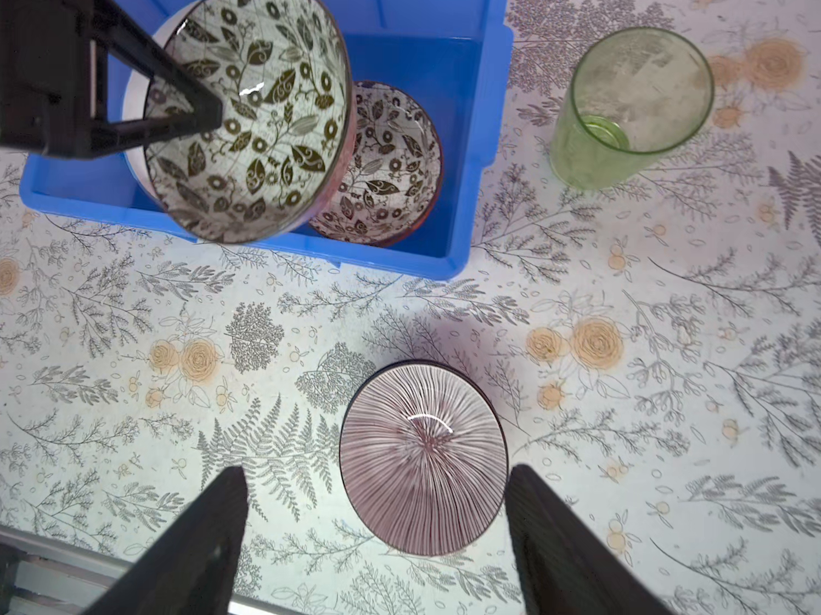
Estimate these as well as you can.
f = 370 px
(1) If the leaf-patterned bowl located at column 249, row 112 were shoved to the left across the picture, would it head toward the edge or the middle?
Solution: The edge.
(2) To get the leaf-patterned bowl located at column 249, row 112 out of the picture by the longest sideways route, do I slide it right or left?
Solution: Right.
